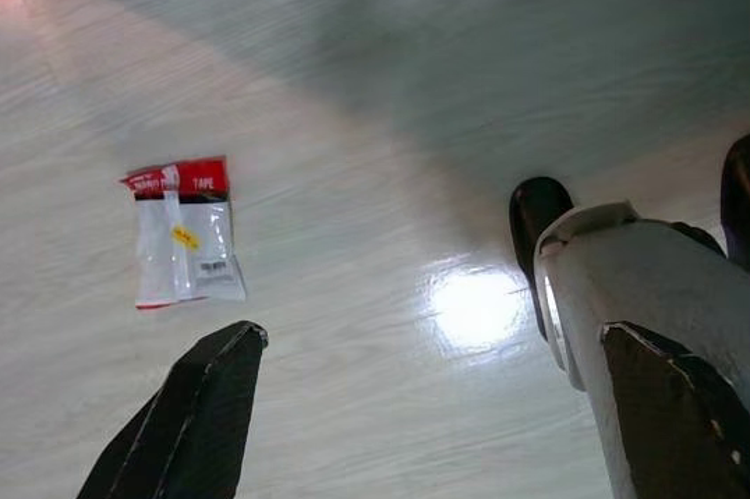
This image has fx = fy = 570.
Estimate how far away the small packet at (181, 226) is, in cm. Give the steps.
Actual span ≈ 15.5 cm
Edges: (174, 163), (191, 299)
Apparent span = √((191 - 174)² + (299 - 163)²) = 137 px
Depth = focal length · actual span / apparent span = 570 · 15.5 / 137 = 64.5 cm
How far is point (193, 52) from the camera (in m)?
0.609
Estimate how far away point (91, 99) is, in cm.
62.9
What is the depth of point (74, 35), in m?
0.602
